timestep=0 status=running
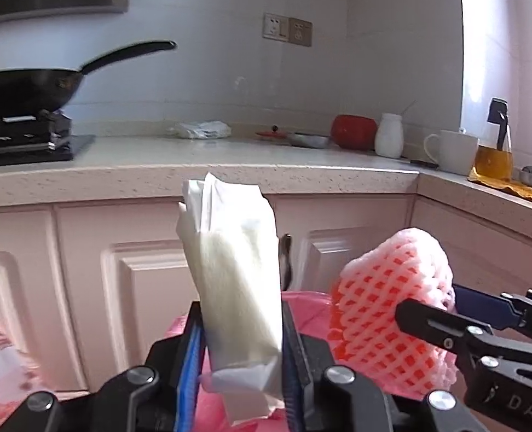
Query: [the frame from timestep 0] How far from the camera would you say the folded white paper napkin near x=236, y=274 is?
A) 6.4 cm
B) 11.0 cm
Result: B
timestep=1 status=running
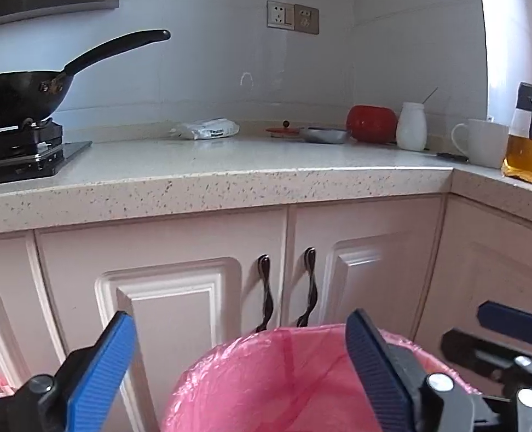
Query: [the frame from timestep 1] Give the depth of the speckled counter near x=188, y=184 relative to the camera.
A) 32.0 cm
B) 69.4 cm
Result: A
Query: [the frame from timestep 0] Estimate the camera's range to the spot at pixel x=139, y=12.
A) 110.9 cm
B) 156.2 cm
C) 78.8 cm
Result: C
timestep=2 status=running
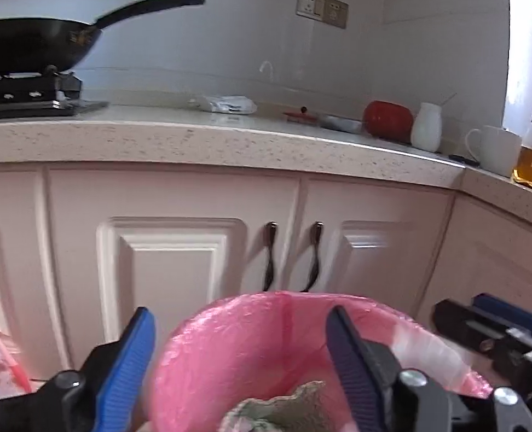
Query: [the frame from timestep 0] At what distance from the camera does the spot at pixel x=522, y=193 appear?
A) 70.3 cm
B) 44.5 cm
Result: B
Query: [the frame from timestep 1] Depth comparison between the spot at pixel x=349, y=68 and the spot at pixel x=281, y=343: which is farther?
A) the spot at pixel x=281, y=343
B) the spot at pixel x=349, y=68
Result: B
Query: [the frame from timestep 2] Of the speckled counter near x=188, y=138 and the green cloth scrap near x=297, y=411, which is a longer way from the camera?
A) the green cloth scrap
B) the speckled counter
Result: B
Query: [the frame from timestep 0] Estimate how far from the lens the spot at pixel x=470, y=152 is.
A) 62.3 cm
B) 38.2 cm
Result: A
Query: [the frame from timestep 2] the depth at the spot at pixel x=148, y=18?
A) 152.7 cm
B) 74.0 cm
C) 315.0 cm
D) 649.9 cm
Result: B
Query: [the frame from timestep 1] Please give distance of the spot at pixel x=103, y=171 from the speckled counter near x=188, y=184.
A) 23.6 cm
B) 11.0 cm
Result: B
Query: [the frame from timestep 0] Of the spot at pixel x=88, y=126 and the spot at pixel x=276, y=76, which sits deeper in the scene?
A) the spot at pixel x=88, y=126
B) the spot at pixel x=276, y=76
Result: B
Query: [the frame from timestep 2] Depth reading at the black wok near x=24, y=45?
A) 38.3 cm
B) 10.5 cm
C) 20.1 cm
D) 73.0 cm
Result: A
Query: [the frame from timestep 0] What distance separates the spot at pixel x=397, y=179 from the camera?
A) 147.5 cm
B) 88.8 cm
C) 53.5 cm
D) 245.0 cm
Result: C
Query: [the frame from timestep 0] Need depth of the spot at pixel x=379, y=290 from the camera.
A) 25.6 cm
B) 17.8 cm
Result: B
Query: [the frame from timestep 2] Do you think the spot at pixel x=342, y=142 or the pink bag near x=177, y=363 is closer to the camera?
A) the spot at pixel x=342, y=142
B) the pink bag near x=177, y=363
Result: B
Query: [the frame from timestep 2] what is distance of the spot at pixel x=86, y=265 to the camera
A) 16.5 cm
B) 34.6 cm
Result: B
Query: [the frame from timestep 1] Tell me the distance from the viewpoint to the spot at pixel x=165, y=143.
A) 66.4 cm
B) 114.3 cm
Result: A
